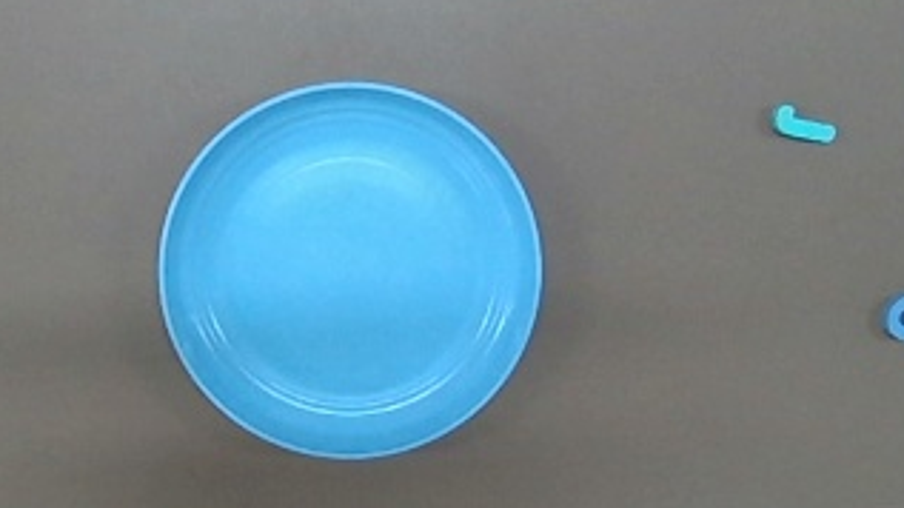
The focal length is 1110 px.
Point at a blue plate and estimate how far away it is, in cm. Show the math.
Pixel: (352, 238)
Opposite edges: (161, 271), (540, 271)
Size in pixels = 540 - 161 = 379 px
Actual size ≈ 19.6 cm
Depth = focal length × actual size / size in pixels = 1110 × 19.6 / 379 = 57.4 cm
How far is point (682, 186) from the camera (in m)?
0.586
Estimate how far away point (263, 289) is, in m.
0.590
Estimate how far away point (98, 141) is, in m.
0.586
